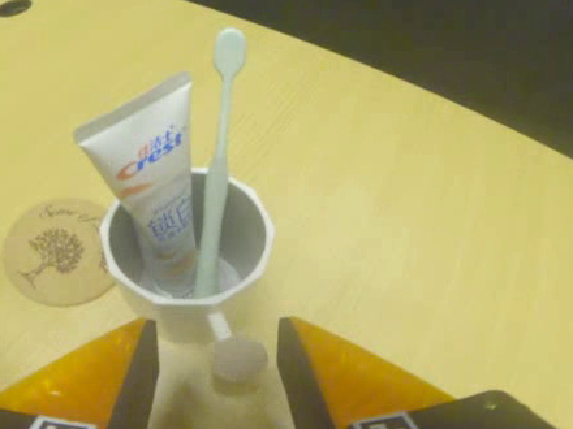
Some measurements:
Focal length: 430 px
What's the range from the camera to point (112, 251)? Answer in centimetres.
17 cm

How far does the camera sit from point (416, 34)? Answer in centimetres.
47 cm

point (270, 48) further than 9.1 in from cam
Yes

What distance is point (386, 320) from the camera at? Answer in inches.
11 in

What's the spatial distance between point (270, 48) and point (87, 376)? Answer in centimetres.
45 cm

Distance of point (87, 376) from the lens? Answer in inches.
4 in

